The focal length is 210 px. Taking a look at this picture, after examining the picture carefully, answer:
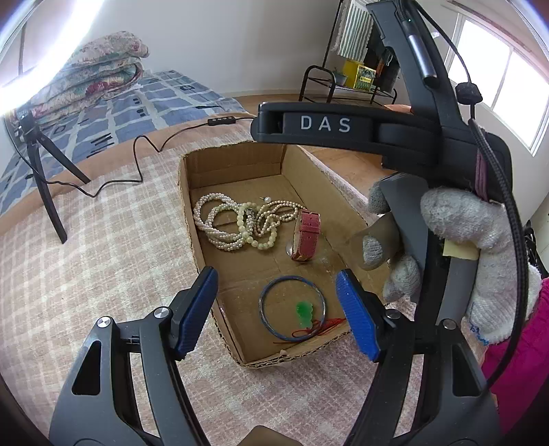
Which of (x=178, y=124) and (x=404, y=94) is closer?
(x=178, y=124)

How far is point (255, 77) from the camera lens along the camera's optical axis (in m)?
1.525

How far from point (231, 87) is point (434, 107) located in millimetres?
1788

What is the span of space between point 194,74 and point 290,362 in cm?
168.2

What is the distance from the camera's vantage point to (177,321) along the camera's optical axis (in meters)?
0.069

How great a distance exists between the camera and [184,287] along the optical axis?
0.660ft

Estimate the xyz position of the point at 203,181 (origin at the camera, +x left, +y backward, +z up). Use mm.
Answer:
(105, -295, 51)

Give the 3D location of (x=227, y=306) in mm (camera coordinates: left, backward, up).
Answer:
(47, -194, -90)

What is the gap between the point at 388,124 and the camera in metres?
0.064

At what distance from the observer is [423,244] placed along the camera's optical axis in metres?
0.093

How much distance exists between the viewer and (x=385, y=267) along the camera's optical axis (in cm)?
19.0

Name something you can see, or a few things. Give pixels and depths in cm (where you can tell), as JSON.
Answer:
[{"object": "small pearl stud", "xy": [268, 199], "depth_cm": 29.8}, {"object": "open cardboard box", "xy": [188, 206]}, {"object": "red-strapped watch", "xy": [306, 236], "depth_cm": 20.8}, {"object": "green pendant", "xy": [304, 310], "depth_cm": 19.8}]

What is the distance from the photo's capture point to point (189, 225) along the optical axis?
0.617 feet

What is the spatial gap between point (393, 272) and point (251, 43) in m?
1.829

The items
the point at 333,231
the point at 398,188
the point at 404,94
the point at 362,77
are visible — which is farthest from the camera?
the point at 404,94

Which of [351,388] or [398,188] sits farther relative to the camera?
[351,388]

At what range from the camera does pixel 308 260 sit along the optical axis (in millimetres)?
244

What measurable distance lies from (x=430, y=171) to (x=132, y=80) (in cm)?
111.1
